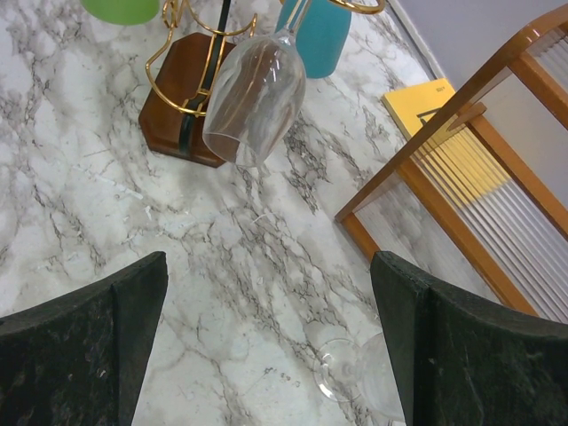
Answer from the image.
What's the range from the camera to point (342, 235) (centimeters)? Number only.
46.8
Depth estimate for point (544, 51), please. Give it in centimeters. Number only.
22.1
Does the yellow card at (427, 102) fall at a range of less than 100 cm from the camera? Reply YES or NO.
YES
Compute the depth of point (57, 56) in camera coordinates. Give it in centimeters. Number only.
46.4
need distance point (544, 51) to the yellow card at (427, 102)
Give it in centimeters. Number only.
38.5
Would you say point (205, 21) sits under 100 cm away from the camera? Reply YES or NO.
YES
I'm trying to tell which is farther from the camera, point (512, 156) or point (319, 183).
point (319, 183)
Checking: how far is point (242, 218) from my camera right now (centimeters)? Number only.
44.2
